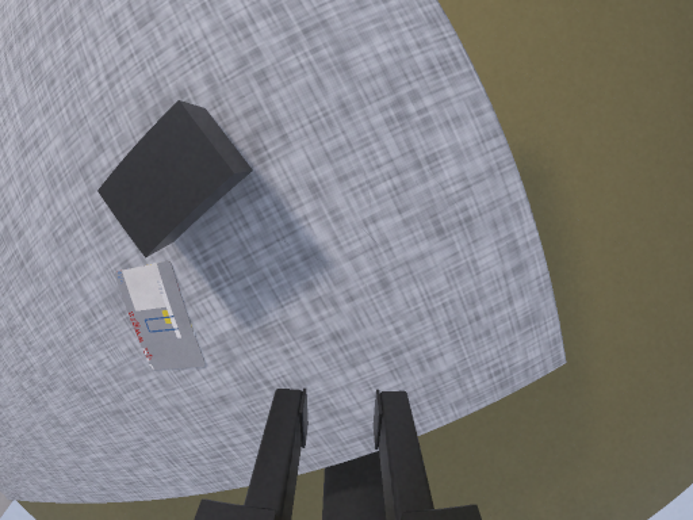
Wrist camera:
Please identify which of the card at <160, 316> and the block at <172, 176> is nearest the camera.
the block
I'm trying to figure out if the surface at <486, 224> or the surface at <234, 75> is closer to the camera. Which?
the surface at <234, 75>
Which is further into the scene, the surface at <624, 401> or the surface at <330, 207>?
the surface at <624, 401>
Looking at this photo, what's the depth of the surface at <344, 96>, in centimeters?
19.1cm
